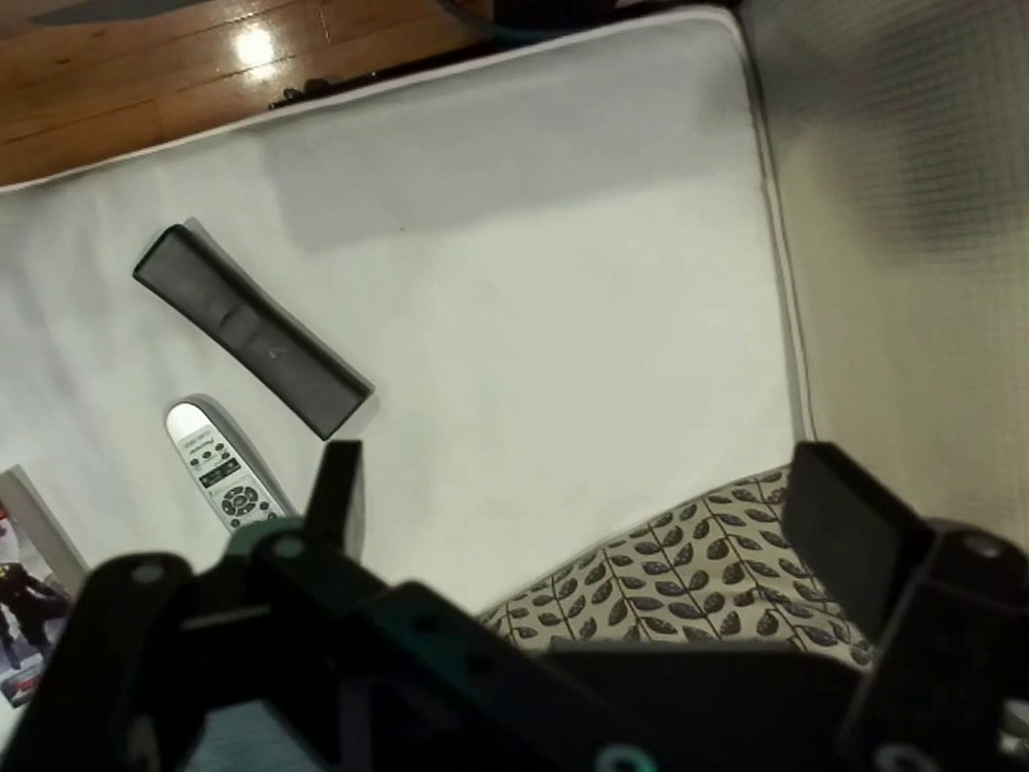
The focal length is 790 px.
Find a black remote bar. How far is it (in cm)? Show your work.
Position in the image: (253, 332)
Edge pixels: (155, 242), (353, 414)
Apparent size = √((353 - 155)² + (414 - 242)²) = 262 px
Physical size ≈ 19.3 cm
Depth = focal length × physical size / apparent size = 790 × 19.3 / 262 = 58.2 cm
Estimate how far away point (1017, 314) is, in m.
0.43
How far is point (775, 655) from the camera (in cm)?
9.6
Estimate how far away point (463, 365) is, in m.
0.60
